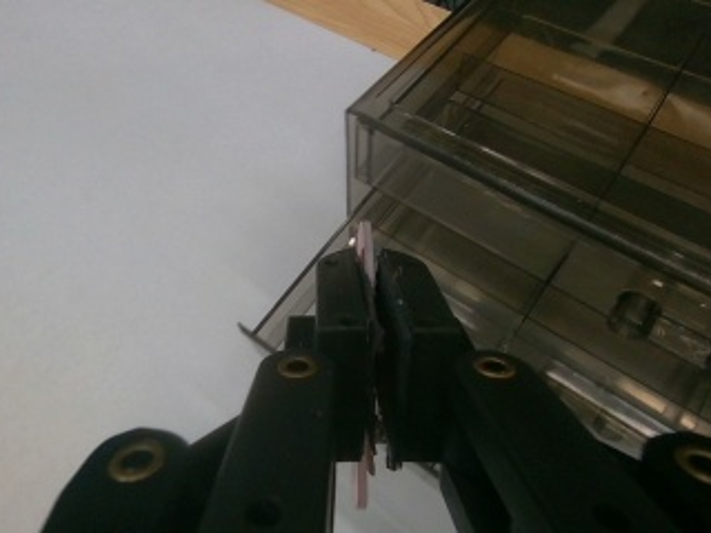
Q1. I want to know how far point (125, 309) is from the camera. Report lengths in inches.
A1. approx. 9.4 in

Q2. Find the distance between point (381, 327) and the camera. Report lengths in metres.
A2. approx. 0.089 m

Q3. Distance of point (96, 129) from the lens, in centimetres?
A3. approx. 30.3 cm

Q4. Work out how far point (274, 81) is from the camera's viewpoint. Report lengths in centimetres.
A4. approx. 32.5 cm

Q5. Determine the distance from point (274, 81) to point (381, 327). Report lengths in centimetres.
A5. approx. 27.9 cm

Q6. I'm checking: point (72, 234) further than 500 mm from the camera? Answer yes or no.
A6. no

